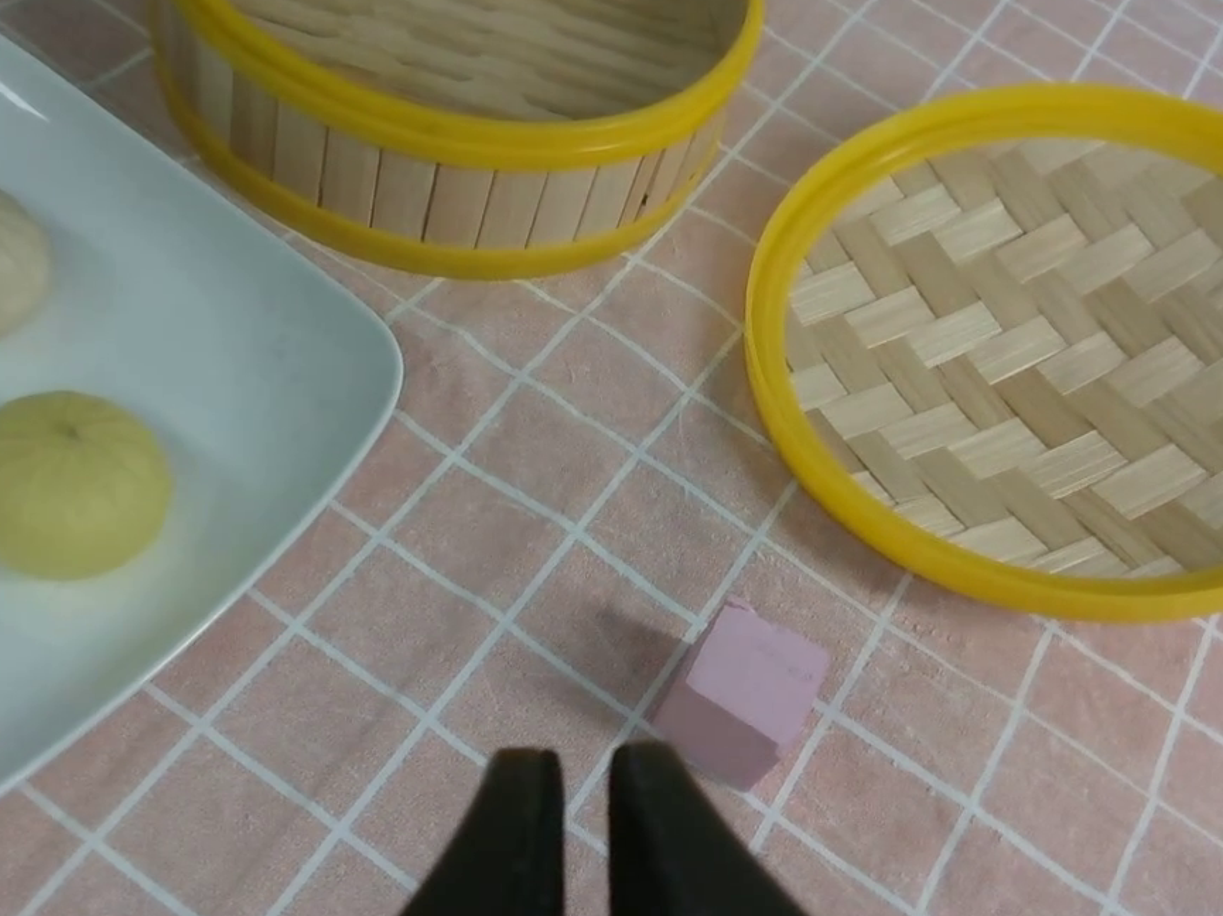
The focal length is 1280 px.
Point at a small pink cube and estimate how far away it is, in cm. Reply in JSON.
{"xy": [731, 715], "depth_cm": 35.4}
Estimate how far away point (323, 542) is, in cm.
39.8
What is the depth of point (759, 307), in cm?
47.3
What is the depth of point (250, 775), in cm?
35.5
